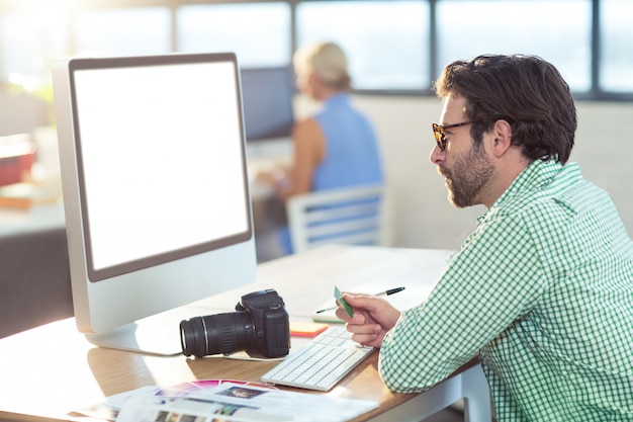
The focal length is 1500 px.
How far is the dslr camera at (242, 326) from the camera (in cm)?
267.1
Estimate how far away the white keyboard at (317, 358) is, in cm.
261.9
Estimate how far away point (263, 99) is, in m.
6.02
